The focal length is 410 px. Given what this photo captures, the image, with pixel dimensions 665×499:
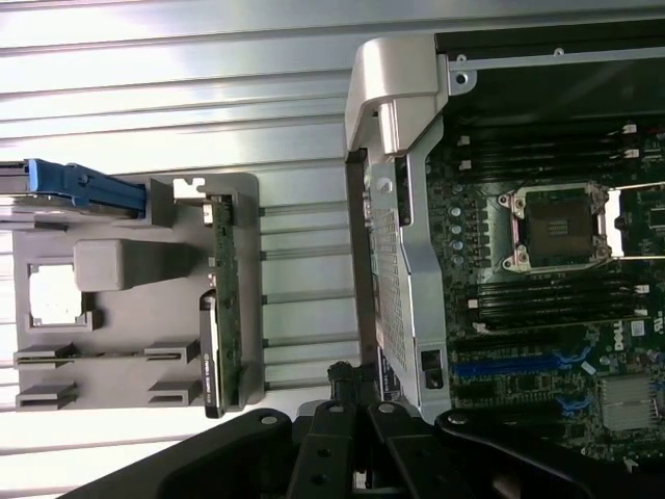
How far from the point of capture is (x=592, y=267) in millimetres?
354

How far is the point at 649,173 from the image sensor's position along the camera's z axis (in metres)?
0.355

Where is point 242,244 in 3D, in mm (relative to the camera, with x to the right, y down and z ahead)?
(-79, -9, 364)

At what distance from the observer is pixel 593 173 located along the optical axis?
1.155ft

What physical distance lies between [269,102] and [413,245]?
22.4 centimetres

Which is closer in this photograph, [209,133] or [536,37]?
[536,37]

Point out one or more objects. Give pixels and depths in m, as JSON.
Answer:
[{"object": "gpu", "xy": [223, 301], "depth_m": 0.299}]

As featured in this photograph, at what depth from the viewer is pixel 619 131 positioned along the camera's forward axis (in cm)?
34.4

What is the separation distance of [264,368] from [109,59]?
1.025 ft

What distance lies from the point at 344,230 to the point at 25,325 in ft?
0.951

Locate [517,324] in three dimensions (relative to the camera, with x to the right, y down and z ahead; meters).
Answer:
(0.160, 0.060, 0.348)

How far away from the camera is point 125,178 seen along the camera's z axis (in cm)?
35.9

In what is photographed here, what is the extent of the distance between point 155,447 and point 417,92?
0.370 metres

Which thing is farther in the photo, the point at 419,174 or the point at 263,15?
the point at 263,15

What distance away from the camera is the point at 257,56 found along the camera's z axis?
0.367 meters

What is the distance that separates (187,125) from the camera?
0.367 metres

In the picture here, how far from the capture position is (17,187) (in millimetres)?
212
